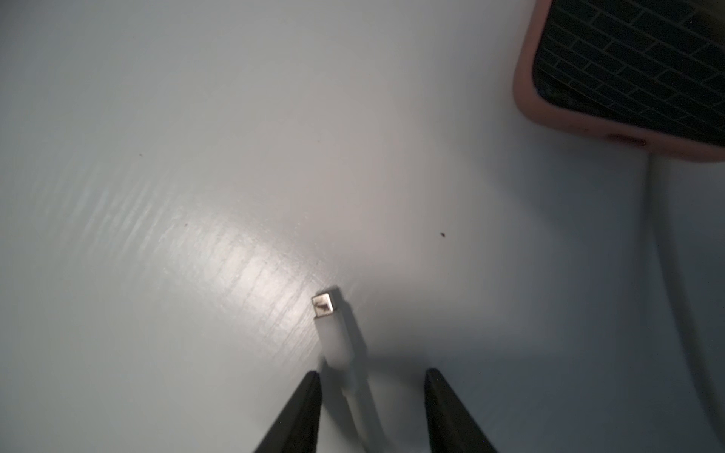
Estimate the sideways and vertical offset of the pink-cased phone at <560, 118> from the gripper's line of sight. Answer in centimeters.
Answer:
6.3 cm to the right / 8.2 cm up
Along the gripper's forward direction, how far do the fingertips have left to the pink-cased phone at <560, 118>, in centimeters?
Answer:
2.7 cm
